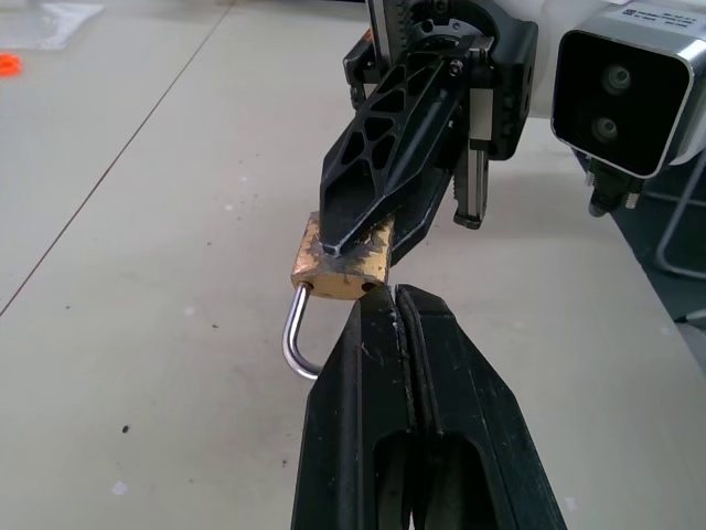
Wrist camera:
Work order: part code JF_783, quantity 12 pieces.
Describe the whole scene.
A black robot gripper holds a worn brass padlock with a silver shackle above a pale, speckled work surface. A second black gripper reaches in from the bottom of the view with its tips close to the padlock. A boxy camera with two lenses is at the upper right, and a thin dark line runs across the surface on the left.
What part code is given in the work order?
JF_783
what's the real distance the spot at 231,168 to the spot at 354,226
~0.253 m
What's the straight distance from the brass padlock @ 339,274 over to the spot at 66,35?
~0.559 m
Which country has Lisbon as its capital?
Portugal
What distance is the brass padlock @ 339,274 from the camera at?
~0.107 m
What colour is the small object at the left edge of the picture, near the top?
Orange
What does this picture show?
Two black robot grippers meet at a brass padlock over a pale tabletop.
